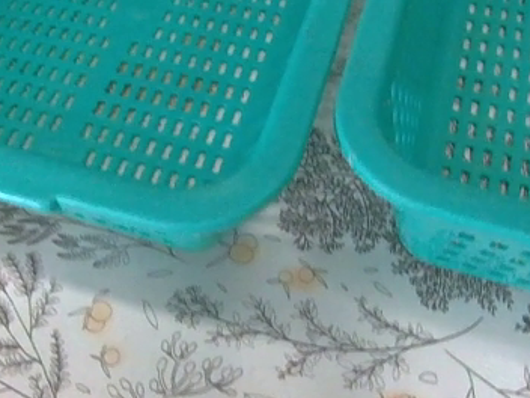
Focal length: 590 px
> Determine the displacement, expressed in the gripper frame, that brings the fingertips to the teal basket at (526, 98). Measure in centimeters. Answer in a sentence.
The fingertips will meet the teal basket at (526, 98) after a gripper-frame move of 15.3 cm to the right, 4.1 cm down and 21.5 cm forward.
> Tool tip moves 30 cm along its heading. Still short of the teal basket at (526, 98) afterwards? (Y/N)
N
